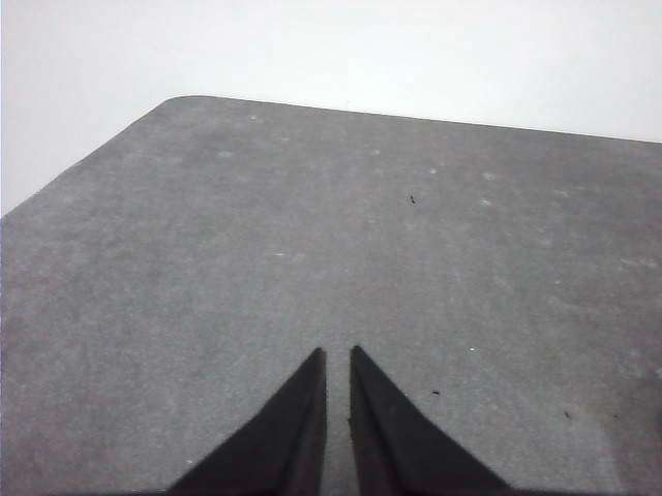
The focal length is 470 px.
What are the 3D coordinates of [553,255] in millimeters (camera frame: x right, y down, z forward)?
(185, 6, 407)

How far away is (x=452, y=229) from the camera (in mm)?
430

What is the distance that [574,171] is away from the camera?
57.9 centimetres

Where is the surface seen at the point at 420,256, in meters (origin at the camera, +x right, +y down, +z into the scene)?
(0.068, 0.007, 0.388)

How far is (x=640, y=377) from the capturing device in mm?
292

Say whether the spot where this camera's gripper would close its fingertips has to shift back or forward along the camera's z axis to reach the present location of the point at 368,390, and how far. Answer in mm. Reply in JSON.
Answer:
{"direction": "back", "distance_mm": 28}

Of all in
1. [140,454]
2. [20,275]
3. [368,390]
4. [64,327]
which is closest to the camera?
[368,390]

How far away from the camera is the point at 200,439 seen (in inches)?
9.17

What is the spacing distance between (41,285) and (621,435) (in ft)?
1.204

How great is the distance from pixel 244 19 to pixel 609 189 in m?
0.515

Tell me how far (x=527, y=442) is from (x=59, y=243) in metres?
0.350

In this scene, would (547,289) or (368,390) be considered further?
(547,289)

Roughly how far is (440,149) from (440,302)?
1.047ft

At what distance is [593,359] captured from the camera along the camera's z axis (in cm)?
30.2

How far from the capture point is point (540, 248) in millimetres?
415

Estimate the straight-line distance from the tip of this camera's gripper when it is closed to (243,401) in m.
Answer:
0.151

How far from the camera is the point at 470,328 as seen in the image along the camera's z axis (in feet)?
1.044

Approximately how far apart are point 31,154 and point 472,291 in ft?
2.379

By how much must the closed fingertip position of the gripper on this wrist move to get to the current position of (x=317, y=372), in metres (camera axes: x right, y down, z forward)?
(-0.006, -0.002, -0.019)

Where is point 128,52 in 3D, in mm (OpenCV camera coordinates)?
(-300, -281, 674)

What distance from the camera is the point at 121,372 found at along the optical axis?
0.264 metres

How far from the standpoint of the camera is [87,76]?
68.9 cm

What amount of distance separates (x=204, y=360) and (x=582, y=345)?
0.796ft

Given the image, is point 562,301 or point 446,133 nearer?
point 562,301

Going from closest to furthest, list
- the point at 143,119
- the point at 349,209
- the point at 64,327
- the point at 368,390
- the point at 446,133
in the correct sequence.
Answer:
1. the point at 368,390
2. the point at 64,327
3. the point at 349,209
4. the point at 143,119
5. the point at 446,133

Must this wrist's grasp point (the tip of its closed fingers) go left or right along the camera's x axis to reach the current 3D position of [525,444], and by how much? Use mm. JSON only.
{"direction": "right", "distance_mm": 96}

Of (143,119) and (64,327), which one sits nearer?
(64,327)
